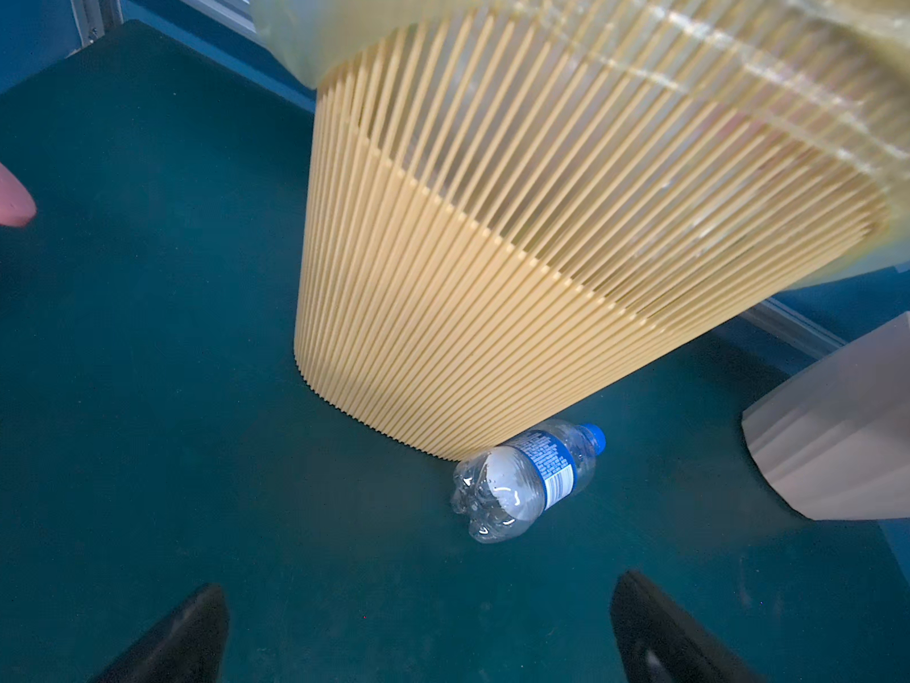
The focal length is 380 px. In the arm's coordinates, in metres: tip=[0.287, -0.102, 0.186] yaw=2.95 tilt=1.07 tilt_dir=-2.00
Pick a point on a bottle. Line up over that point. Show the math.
Bottle: at (517, 477)
Spot straight below the gripper: (292, 623)
Error right in the picture ≈ 0.133 m
Error up in the picture ≈ 0.080 m
Picture right, in the arm's axes = (cos(yaw), sin(yaw)) = (cos(2.95), sin(2.95)) = (-0.982, 0.190)
Picture up, in the arm's axes = (-sin(yaw), cos(yaw)) = (-0.190, -0.982)
Move = error right × picture right + error up × picture up = 0.133 × (-0.982, 0.190) + 0.080 × (-0.190, -0.982) = (-0.146, -0.053) m
New position = tip + move = (0.287, -0.102) + (-0.146, -0.053) = (0.141, -0.155) m
Length of the move = √((-0.146)² + (-0.053)²) = 0.155 m
Lined up already (within 0.02 m)? 0.155 ≥ 0.02, so no
